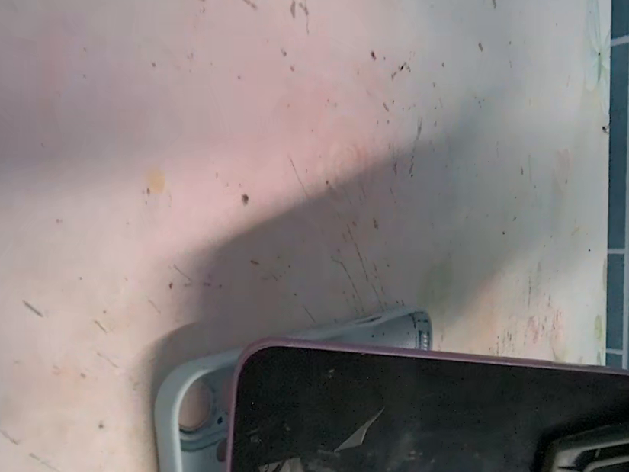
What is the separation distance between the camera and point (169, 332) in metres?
0.159

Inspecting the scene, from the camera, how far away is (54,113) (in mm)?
141

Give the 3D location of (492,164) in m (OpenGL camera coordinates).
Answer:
(0.113, 0.039, -0.328)

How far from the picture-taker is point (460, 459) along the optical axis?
14.6cm

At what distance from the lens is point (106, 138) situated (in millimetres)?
150

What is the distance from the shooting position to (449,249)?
0.941ft

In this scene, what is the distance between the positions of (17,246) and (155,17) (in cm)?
7.2

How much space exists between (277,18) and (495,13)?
18.6cm

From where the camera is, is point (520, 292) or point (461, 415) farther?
point (520, 292)

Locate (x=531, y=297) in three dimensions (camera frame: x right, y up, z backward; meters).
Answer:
(0.169, -0.047, -0.383)

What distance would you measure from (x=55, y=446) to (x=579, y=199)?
46.7cm

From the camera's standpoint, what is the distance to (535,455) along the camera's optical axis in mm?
150

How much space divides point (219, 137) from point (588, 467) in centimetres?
15.4

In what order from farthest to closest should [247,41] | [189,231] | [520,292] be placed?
[520,292]
[247,41]
[189,231]

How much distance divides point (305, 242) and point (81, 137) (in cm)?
8.4

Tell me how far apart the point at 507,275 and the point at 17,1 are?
29.9 cm

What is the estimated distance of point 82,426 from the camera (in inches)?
5.46

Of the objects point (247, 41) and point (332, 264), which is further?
point (332, 264)

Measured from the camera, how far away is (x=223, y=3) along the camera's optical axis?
0.181 metres

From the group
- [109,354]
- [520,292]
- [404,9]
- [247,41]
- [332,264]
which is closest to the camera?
[109,354]

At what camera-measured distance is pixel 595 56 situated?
48.9 centimetres

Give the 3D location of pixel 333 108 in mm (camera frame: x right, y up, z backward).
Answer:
(8, 44, -217)

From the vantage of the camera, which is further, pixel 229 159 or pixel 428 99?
pixel 428 99
